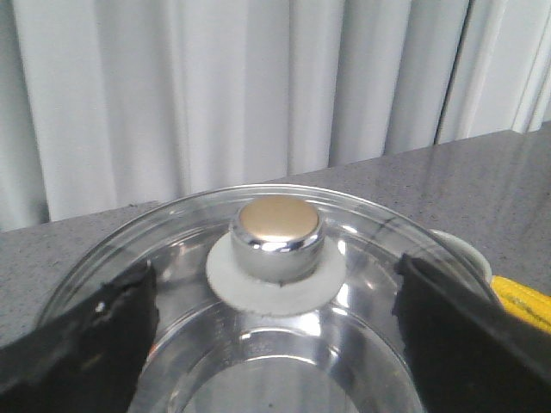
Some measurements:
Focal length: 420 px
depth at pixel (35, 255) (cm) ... 46.8
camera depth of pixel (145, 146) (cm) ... 53.4
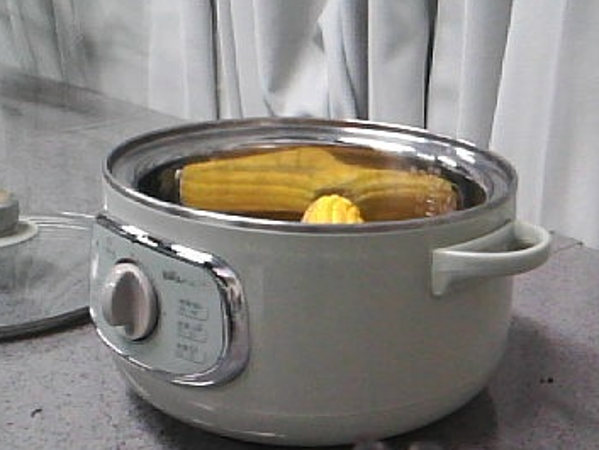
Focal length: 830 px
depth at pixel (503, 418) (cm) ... 47.1
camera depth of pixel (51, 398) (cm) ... 49.6
